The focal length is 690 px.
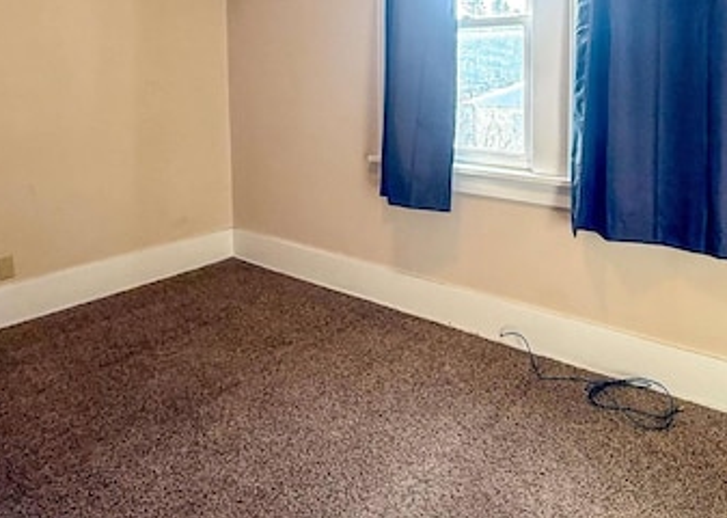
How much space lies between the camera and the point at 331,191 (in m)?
3.57

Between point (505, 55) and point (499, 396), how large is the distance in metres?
1.34

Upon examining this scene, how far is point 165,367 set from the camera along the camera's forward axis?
2802mm

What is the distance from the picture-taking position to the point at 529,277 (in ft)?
9.49

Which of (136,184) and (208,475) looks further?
(136,184)

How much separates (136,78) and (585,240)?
238 cm

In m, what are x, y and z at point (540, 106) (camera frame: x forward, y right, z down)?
(2.68, 0.70, -0.61)

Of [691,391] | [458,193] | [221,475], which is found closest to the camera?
[221,475]

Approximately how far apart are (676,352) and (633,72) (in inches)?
40.1

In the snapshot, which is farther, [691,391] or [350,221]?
[350,221]

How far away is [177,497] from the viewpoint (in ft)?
6.65

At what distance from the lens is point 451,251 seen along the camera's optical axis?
123 inches

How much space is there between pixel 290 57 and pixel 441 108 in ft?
3.58

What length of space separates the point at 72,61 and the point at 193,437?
1974mm

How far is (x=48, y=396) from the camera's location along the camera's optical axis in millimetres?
2583

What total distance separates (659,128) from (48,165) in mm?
2688

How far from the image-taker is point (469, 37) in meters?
2.84

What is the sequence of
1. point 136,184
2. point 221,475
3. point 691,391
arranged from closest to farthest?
1. point 221,475
2. point 691,391
3. point 136,184

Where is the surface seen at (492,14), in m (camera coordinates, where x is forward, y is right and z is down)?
(2.75, 0.54, -1.02)

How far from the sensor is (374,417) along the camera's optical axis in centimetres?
243

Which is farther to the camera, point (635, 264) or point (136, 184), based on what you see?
point (136, 184)

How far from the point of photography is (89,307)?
3.43 m

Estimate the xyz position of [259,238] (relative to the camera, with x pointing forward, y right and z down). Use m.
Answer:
(4.01, -0.60, -0.13)
